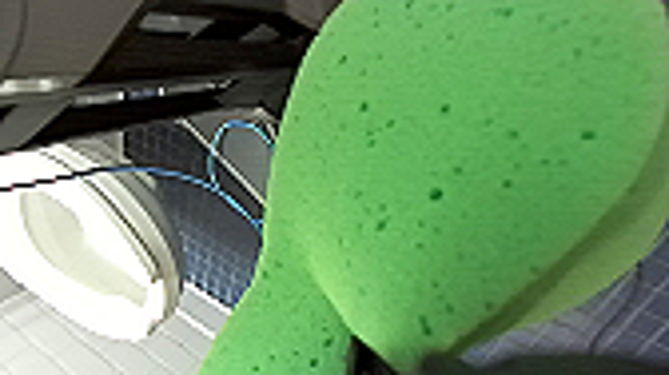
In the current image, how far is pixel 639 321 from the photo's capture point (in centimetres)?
67.5

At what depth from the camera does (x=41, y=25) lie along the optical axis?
0.376 feet

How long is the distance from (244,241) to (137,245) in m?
0.397

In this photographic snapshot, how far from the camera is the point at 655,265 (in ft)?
2.076

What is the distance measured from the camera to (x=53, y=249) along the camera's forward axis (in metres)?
0.802

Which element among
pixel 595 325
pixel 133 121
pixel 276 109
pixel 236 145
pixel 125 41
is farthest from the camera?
pixel 595 325

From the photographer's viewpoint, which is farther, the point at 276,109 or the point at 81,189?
the point at 81,189

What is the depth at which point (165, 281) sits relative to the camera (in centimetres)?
64.7

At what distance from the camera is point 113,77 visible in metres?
0.158

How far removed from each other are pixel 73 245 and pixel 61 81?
86.4cm

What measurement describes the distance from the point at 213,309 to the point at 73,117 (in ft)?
3.537

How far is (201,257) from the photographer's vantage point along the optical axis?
111.8 centimetres

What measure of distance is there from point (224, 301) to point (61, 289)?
0.471 metres

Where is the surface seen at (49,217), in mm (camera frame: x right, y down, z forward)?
(-632, 61, 793)

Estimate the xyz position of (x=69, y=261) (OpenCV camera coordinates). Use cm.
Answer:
(-59.9, 16.6, 81.1)

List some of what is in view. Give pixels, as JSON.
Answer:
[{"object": "sponge", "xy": [447, 173]}]

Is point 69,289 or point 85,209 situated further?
point 69,289

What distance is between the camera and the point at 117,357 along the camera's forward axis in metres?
1.060
